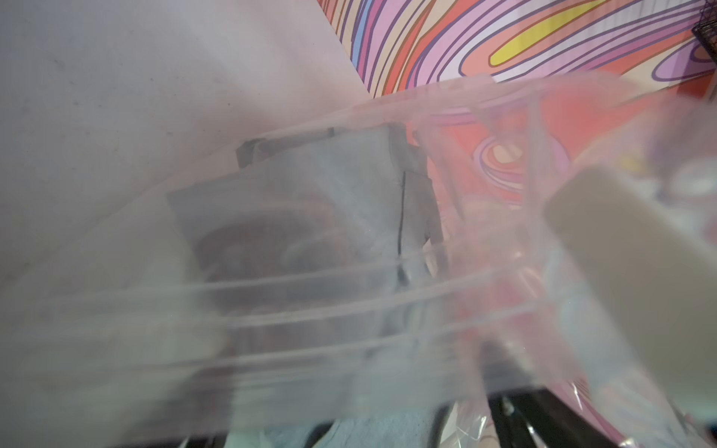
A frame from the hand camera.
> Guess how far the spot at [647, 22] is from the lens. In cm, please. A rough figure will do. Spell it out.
thirty-two centimetres
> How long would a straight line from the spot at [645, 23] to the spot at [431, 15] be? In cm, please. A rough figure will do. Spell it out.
twenty-seven centimetres
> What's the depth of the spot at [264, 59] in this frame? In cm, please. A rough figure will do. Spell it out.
twenty-two centimetres
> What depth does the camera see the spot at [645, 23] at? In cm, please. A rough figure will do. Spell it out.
thirty-two centimetres
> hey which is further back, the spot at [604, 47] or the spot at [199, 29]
the spot at [604, 47]
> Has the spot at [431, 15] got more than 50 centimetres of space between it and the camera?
no
